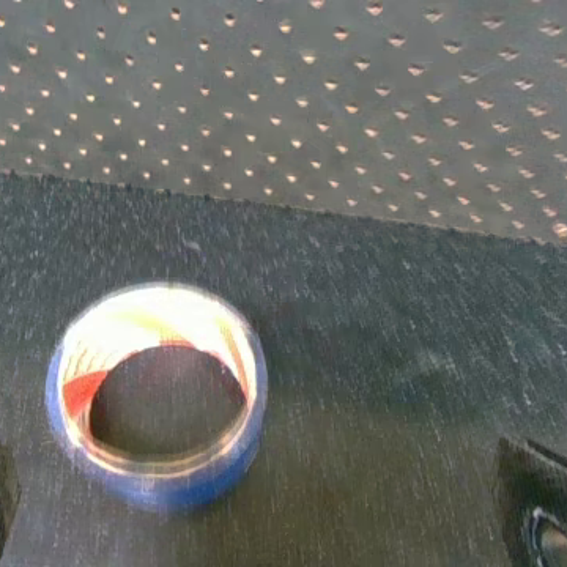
Question: sideways move needed to align with the blue tape roll @ (161, 471)? Use a full sentence.
Answer: Measured left/right from the fingertips, the blue tape roll @ (161, 471) sits 3.7 cm left.

Question: Measure how far the blue tape roll @ (161, 471) sits above or below the gripper's centerline in the wrist view. Use a full sentence.
Answer: Measured in the wrist cam image, the blue tape roll @ (161, 471)'s vertical distance from the end effector's aim line is 8.1 cm down.

Question: What is the projected distance from the fingertips to the blue tape roll @ (161, 471) along the approach direction? Use a full sentence.
Answer: Along the gripper's pointing direction, the blue tape roll @ (161, 471) lies ahead of the fingertips by 6.6 cm.

